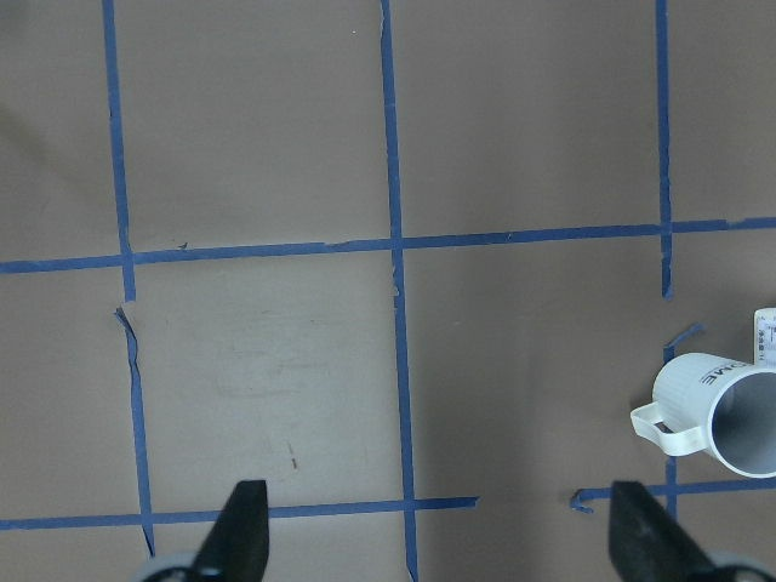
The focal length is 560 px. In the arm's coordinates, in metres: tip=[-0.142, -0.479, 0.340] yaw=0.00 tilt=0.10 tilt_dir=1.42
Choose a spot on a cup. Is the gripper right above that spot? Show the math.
Cup: pixel (725, 427)
Where the gripper would land: (403, 353)
Error right in the image ≈ 0.282 m
Error up in the image ≈ -0.072 m
Image right, in the arm's axes = (cos(yaw), sin(yaw)) = (cos(0.00), sin(0.00)) = (1.000, 0.000)
Image up, in the arm's axes = (-sin(yaw), cos(yaw)) = (0.000, 1.000)
Move = error right · image right + error up · image up = 0.282 · (1.000, 0.000) + (-0.072) · (0.000, 1.000) = (0.282, -0.072) m
New position = tip + move = (-0.142, -0.479) + (0.282, -0.072) = (0.140, -0.551) m
Distance to move = √(0.282² + (-0.072)²) = 0.291 m
Lined up (within 0.02 m)? 0.291 ≥ 0.02, so no
